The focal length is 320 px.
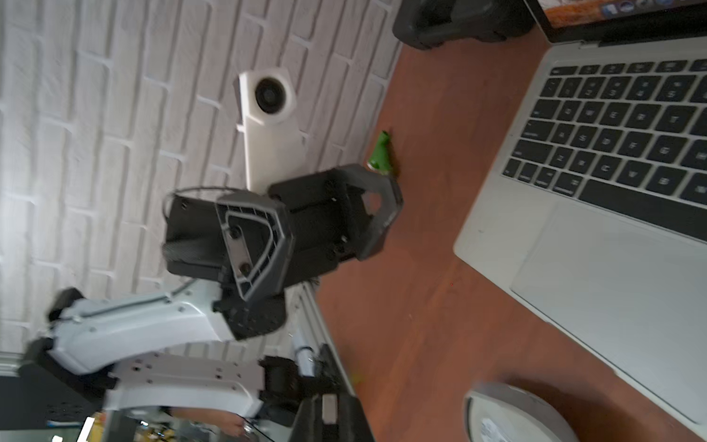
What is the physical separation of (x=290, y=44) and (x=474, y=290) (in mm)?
534

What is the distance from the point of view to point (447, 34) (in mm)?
413

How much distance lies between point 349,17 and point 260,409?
2.216 feet

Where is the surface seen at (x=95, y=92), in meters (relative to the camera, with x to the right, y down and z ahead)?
(-0.451, -0.208, 0.532)

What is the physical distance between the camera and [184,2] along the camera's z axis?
541 mm

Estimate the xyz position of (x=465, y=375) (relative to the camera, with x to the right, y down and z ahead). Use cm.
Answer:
(11.5, 15.0, 33.1)

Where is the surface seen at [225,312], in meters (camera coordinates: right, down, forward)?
(-0.134, 0.089, 0.318)

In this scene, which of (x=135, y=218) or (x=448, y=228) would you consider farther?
(x=135, y=218)

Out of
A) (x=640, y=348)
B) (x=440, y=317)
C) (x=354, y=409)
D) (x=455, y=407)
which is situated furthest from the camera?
(x=440, y=317)

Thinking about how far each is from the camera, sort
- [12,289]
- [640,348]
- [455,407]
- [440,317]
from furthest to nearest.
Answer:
[12,289], [440,317], [455,407], [640,348]

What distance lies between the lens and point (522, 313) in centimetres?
29.4

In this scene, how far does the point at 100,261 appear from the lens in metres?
0.615

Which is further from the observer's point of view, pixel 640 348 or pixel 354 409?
pixel 640 348

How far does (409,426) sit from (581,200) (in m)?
0.298

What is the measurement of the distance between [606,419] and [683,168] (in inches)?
6.41

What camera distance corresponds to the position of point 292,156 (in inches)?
9.83

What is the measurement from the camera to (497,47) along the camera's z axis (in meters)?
0.389

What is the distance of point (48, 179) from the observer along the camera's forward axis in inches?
21.45

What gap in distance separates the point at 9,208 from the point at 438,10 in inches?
30.89

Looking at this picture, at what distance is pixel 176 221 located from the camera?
0.285 m

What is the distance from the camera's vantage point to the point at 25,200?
54.2cm

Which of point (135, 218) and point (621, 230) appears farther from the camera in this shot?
point (135, 218)

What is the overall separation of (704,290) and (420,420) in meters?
0.281
